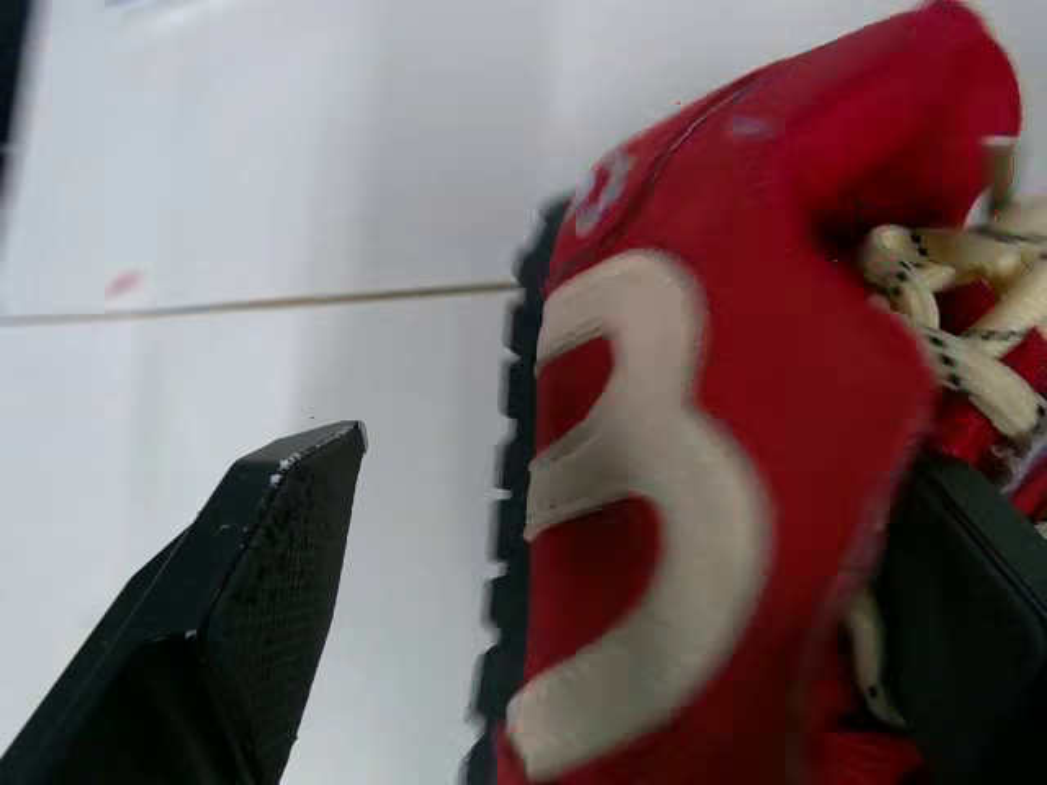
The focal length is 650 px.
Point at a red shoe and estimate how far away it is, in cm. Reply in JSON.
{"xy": [736, 408], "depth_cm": 8.5}
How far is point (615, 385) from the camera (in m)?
0.094
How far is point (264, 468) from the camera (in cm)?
7.3
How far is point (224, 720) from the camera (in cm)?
6.0
